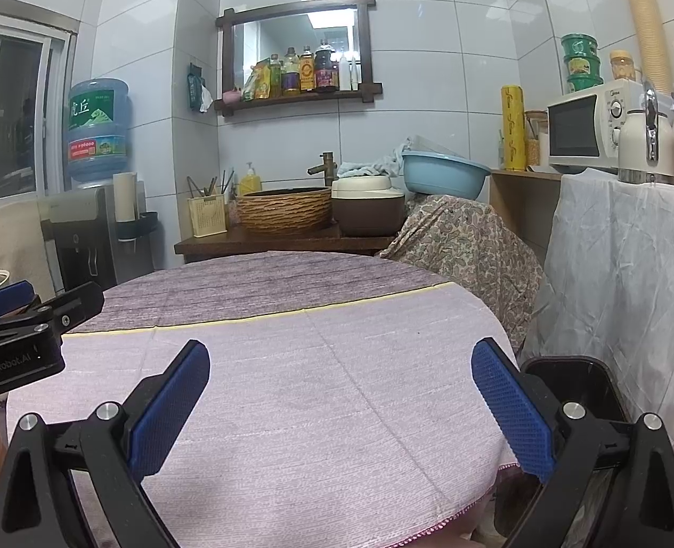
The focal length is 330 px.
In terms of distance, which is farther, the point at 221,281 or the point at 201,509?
the point at 221,281

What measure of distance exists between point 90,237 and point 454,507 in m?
1.222

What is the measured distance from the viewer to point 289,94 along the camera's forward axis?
1.256 m

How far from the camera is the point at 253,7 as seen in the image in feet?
3.897

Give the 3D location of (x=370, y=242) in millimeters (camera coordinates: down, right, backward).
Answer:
(-98, 104, -1027)

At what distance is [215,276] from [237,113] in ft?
3.427

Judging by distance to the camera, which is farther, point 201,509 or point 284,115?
point 284,115

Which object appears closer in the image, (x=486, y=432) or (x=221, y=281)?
(x=486, y=432)

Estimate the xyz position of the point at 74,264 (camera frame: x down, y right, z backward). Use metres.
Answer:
(-0.013, -1.007, -0.959)

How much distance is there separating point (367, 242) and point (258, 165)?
743 mm

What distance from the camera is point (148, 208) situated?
44.80 inches

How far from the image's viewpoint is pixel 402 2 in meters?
1.125

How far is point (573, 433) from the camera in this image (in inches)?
2.10

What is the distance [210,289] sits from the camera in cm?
63.1

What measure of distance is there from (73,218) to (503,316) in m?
1.577

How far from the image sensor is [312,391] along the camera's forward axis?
0.334 meters

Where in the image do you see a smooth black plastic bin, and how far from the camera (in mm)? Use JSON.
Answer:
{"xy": [575, 384], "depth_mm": 542}

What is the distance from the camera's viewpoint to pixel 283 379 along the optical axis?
35.4cm
